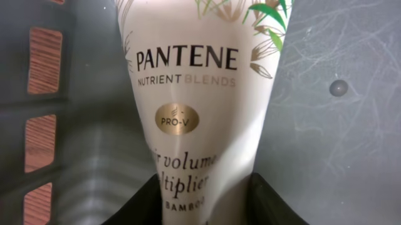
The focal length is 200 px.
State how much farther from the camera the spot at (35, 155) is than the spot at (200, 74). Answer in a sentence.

In this image, the spot at (35, 155) is behind the spot at (200, 74) by roughly 2.6 centimeters.

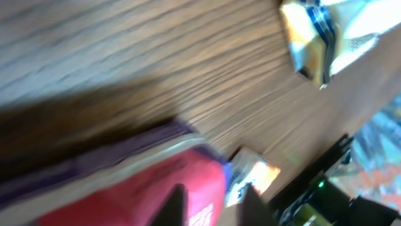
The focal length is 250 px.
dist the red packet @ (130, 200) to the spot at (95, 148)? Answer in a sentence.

The straight-line distance between the red packet @ (130, 200) and the spot at (95, 148) is 4.3 centimeters.

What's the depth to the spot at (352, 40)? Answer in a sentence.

The image puts the spot at (352, 40) at a depth of 16.7 centimeters.

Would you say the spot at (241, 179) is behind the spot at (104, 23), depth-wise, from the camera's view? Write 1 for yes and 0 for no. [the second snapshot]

1

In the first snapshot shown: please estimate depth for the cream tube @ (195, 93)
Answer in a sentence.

The distance from the camera to the cream tube @ (195, 93) is 6.3 centimeters.

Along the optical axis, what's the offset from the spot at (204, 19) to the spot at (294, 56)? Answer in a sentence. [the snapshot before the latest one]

The depth gap between the spot at (204, 19) and the farther spot at (294, 56) is 2.4 centimeters.

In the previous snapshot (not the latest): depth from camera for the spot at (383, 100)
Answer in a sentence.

Measured from the camera, the spot at (383, 100) is 8.1 centimeters away.

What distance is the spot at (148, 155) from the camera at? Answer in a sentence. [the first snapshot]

The spot at (148, 155) sits 10.2 centimeters from the camera.

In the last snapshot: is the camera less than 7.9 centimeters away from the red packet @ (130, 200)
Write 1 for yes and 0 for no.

0

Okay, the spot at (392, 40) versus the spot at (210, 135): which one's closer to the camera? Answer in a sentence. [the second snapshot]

For the spot at (392, 40) versus the spot at (210, 135), closer to the camera is the spot at (210, 135).

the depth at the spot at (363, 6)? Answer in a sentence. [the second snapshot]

Seen from the camera, the spot at (363, 6) lies at a depth of 15.2 centimeters.

